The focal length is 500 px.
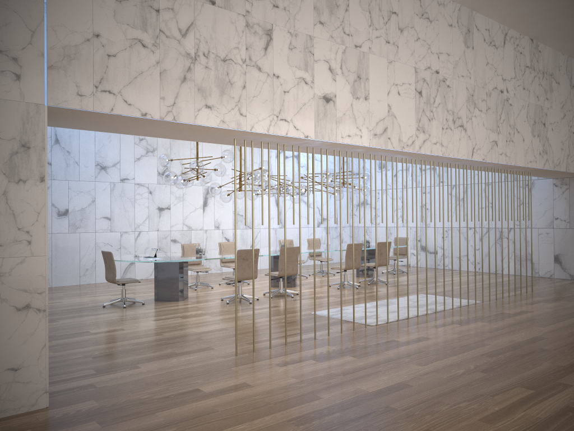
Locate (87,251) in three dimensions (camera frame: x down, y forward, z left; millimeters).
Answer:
(866, 12091, 4847)

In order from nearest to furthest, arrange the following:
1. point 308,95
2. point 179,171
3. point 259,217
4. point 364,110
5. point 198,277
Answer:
point 308,95
point 364,110
point 198,277
point 179,171
point 259,217

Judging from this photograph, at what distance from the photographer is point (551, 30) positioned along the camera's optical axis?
30.2 ft

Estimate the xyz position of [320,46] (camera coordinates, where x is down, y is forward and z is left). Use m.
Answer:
(-2.08, 6.11, -0.42)

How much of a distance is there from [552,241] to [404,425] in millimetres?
10580

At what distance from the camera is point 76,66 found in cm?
428

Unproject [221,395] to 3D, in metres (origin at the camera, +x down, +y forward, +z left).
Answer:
(1.57, 4.34, 0.57)

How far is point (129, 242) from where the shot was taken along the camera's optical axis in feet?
41.9

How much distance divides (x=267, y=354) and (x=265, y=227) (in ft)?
32.7

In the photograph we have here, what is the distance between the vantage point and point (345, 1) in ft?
20.9

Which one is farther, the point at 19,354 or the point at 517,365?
the point at 517,365

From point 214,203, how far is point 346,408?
10815mm

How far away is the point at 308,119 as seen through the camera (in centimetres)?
596

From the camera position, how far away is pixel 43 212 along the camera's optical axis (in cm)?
410

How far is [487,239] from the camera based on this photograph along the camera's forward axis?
13841 millimetres

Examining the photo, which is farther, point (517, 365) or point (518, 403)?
point (517, 365)

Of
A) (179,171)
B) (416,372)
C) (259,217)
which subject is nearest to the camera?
(416,372)

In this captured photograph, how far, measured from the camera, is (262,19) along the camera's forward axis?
18.2 feet

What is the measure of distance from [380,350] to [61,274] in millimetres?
8721

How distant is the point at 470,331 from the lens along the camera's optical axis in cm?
669

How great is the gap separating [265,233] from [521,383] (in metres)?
11.3

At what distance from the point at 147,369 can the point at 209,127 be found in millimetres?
2586

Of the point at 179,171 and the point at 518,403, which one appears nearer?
the point at 518,403
